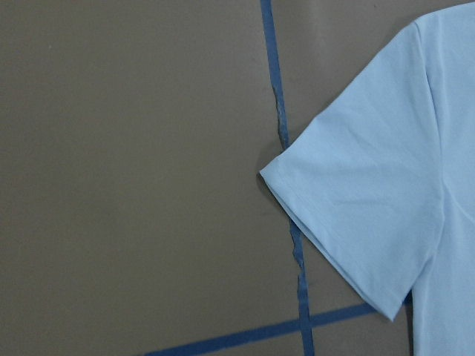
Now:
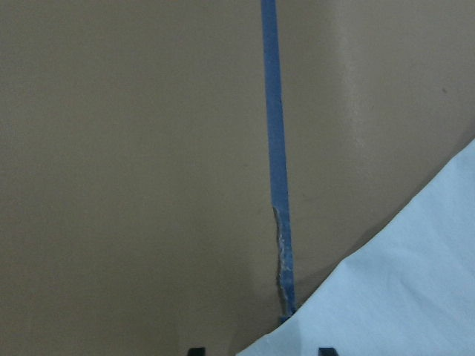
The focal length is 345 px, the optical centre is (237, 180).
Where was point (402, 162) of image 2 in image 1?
[349, 55]
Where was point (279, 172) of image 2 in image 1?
[274, 63]
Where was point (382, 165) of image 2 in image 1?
[336, 57]
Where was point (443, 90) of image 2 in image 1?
[374, 5]
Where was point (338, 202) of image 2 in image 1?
[311, 82]
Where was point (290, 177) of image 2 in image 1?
[281, 67]
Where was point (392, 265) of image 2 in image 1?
[343, 119]
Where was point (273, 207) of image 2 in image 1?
[272, 86]
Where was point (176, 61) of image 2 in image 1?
out of view
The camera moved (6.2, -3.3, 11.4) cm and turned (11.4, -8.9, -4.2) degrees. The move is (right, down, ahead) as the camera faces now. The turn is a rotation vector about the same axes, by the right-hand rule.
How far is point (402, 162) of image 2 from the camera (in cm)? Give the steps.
Match in image 1: (349, 55)
Lens distortion: small
Without the rotation = (349, 55) rotated by (-11.4, 8.9, 4.2) degrees = (411, 133)
Disparity in y = 133 - 162 = -29 px
Pixels from centre = 133 - 180 = -47 px
Depth = (focal length · move down - pixels from centre · move ahead) / disparity = (345 · (-3.3) - (-47) · 11.4) / (-29) = (-1138.5 - (-535.8)) / (-29) = -602.7 / (-29) = 20.8 cm
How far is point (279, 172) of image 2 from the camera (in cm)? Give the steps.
Match in image 1: (274, 63)
Lens distortion: small
Without the rotation = (274, 63) rotated by (-11.4, 8.9, 4.2) degrees = (333, 138)
Disparity in x = 333 - 279 = 54 px
Pixels from centre = 333 - 237 = 96 px
Depth = (focal length · move right - pixels from centre · move ahead) / disparity = (345 · 6.2 - 96 · 11.4) / 54 = (2139 - 1094.4) / 54 = 1044.6 / 54 = 19.3 cm
